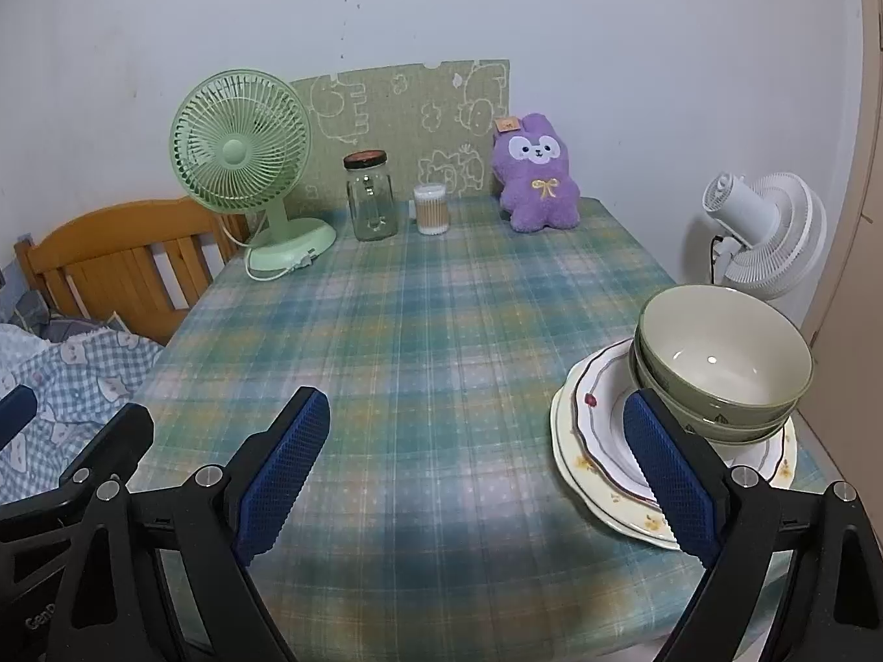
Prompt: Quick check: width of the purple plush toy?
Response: approximately 11.8 cm

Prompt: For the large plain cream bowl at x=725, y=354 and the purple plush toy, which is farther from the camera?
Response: the purple plush toy

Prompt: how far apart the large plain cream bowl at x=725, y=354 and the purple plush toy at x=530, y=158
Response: approximately 48.0 cm

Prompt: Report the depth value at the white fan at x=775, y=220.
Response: approximately 63.3 cm

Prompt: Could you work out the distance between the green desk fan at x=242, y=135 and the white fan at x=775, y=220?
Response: approximately 94.0 cm

